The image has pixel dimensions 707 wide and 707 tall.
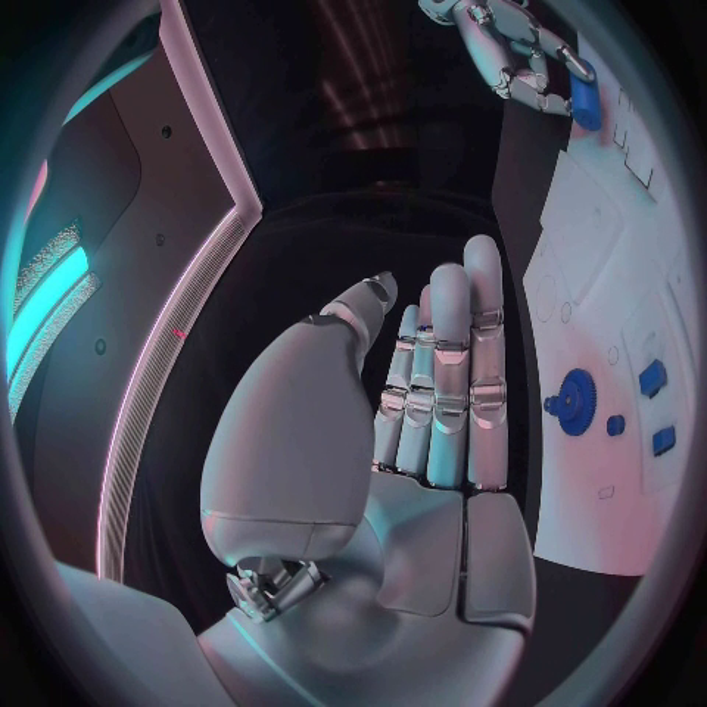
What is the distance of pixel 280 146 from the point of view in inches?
38.64

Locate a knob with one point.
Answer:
(573,399)

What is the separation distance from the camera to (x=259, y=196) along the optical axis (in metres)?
1.283

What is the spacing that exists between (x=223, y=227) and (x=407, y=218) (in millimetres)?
1246

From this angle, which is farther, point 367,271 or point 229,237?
point 229,237

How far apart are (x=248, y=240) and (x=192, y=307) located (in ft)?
1.754

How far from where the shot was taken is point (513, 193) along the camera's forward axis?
336 mm

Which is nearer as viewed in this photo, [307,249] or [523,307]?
[523,307]

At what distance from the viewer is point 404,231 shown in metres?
0.770

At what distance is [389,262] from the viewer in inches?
28.62

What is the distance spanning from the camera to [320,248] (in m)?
0.887

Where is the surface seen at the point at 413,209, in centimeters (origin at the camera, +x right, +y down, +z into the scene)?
(26.6, -53.4, 81.2)

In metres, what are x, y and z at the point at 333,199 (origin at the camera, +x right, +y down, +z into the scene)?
(-0.129, -0.719, 1.029)

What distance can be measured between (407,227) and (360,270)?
268 millimetres

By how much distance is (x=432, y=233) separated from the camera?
72.9 centimetres

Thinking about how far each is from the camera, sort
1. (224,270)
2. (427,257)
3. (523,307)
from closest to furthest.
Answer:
(523,307)
(427,257)
(224,270)

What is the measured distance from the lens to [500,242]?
0.638 meters

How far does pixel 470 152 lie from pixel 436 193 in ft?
0.818
